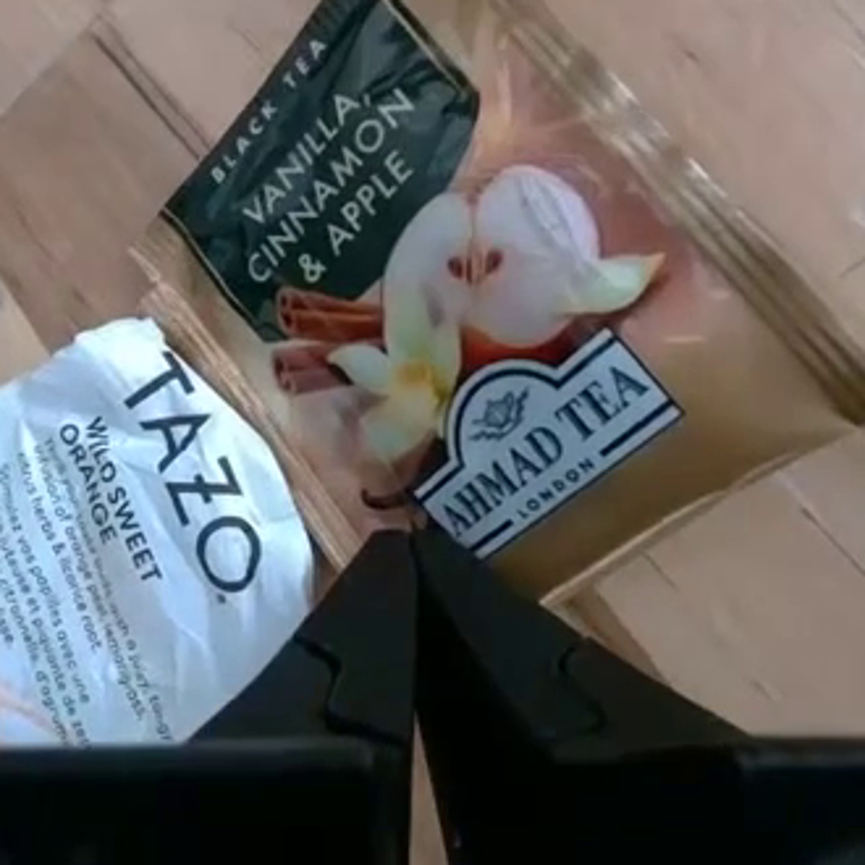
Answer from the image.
> Name the wider object in real life: the green label @ (339, 153) or the brand label @ (549, 425).
green label
> Keeping the brand label @ (549, 425) where it is, which way must the green label @ (339, 153) be moved to reach it, right or left?
right
> The green label @ (339, 153) won't move. To reach it, does the brand label @ (549, 425) go up or down in the image?
up
